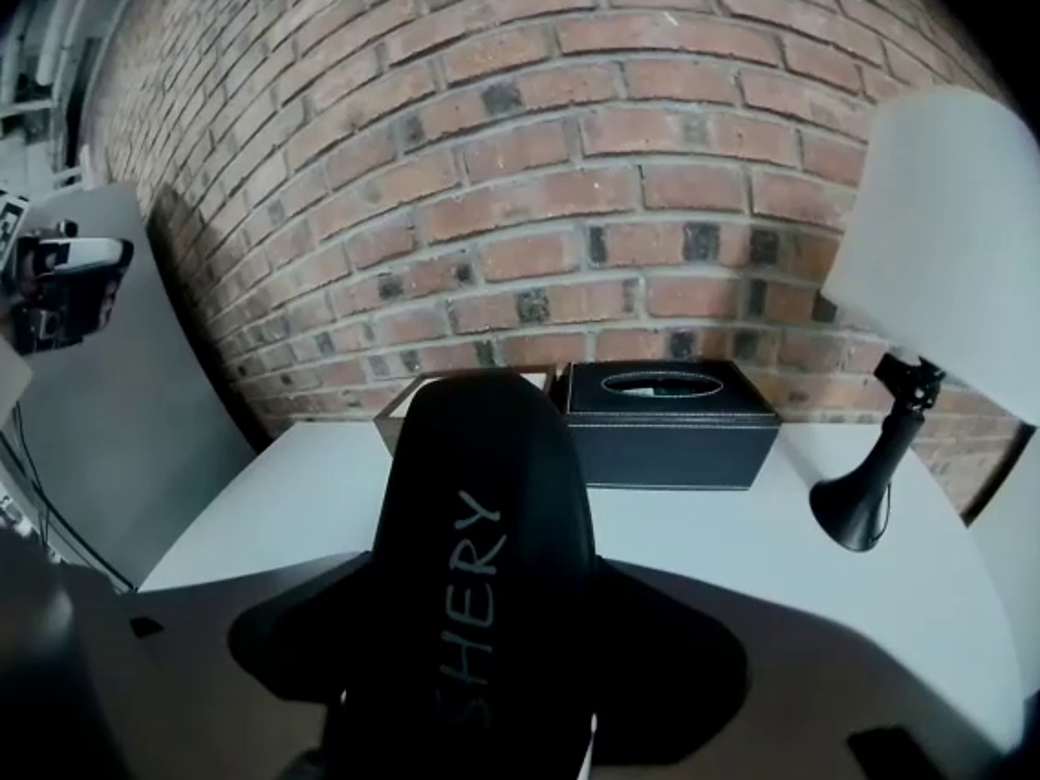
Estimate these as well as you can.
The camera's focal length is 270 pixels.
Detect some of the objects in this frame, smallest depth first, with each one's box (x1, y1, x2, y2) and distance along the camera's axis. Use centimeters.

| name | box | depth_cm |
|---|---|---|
| black leather tissue box | [555, 361, 780, 489] | 22.0 |
| brown open box | [374, 364, 557, 454] | 31.6 |

